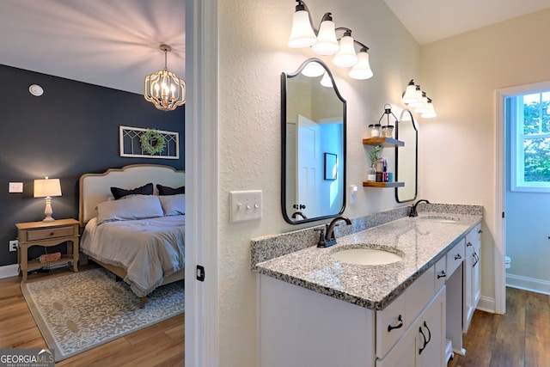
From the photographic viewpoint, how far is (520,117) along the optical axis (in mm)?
3008

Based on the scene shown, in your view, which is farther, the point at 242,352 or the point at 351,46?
the point at 351,46

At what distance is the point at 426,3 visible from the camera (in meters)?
2.13

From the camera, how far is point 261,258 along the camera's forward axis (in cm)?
112

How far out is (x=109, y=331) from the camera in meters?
2.09

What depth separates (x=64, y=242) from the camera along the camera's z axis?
12.0ft

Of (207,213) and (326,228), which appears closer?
(207,213)

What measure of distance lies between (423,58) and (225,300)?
3049 mm

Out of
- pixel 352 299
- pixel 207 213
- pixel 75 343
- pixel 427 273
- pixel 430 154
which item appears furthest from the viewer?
pixel 430 154

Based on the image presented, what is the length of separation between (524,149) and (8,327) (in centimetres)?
513

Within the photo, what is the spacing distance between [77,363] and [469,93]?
12.3 feet

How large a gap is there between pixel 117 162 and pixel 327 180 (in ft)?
12.4

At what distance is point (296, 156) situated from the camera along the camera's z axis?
4.40 ft

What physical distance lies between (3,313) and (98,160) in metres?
2.17

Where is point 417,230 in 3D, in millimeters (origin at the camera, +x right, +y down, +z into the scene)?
(923, 307, 1783)

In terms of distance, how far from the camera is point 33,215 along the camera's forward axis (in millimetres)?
3471

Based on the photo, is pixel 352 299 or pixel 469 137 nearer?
pixel 352 299

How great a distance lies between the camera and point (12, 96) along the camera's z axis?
3285 mm

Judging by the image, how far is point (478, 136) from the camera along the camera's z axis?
2.53 metres

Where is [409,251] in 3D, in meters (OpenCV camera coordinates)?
(0.62, 0.31, 1.27)

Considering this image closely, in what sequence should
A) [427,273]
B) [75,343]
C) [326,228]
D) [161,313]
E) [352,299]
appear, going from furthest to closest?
1. [161,313]
2. [75,343]
3. [326,228]
4. [427,273]
5. [352,299]

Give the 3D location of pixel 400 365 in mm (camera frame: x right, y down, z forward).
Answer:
(428, 619, 935)

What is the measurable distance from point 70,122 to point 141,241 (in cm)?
236
